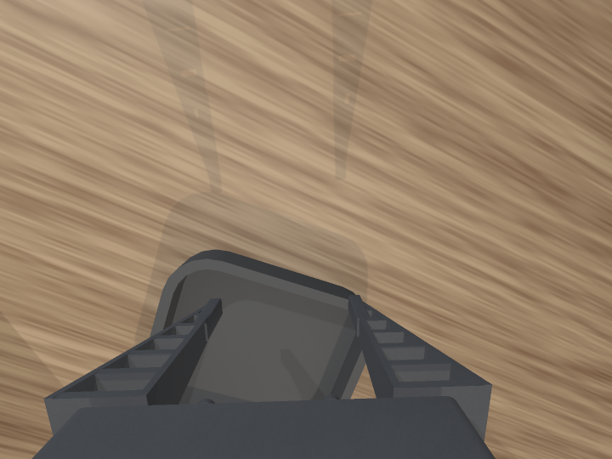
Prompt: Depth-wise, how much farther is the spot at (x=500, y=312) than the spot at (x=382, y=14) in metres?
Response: ~0.05 m

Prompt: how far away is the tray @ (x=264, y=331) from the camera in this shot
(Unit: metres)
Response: ~0.19 m

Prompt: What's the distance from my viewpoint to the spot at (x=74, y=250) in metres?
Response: ~0.18 m

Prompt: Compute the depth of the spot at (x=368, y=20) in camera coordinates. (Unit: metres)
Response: ~0.16 m

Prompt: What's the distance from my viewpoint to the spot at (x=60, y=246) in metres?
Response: ~0.18 m

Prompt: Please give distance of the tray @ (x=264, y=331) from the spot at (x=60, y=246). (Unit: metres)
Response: ~0.14 m

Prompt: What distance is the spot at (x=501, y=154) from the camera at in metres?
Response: ~0.18 m

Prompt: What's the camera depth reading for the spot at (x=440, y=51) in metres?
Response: ~0.17 m

